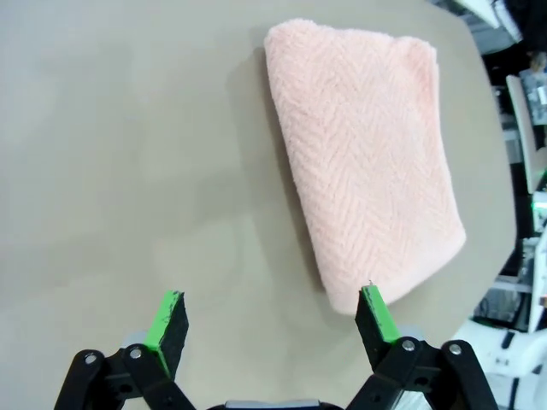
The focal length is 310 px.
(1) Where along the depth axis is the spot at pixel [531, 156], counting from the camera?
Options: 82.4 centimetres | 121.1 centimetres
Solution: 121.1 centimetres
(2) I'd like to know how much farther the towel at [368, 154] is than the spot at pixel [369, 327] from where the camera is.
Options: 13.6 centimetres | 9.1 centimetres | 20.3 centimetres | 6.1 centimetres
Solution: 13.6 centimetres
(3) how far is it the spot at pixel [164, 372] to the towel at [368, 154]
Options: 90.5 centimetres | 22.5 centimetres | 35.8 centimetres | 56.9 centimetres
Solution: 22.5 centimetres
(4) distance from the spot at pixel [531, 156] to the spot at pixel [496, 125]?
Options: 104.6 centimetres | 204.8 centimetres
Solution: 104.6 centimetres
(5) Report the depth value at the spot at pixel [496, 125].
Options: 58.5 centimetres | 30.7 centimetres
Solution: 58.5 centimetres
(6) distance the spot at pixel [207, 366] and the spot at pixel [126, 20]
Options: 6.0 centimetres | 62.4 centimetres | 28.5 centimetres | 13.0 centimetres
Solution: 28.5 centimetres
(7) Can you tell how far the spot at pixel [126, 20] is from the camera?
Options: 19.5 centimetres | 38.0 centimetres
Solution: 19.5 centimetres
